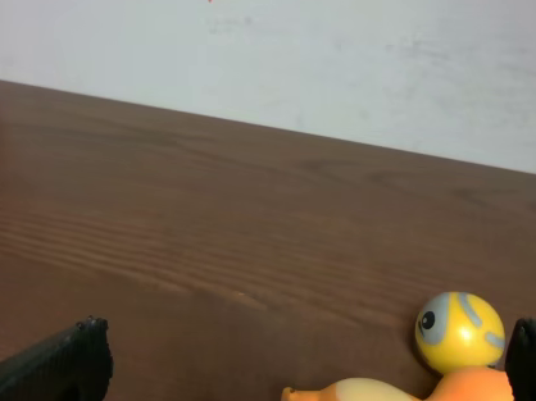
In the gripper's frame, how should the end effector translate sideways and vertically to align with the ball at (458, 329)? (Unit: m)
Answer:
right 0.099 / down 0.121
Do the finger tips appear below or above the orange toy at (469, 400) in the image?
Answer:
above
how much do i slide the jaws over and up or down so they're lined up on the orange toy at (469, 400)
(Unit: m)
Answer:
right 0.087 / down 0.116
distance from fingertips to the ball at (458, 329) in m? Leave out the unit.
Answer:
0.202
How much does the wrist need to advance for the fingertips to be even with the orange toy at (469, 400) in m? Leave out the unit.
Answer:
0.074
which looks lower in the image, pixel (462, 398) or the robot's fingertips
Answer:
pixel (462, 398)
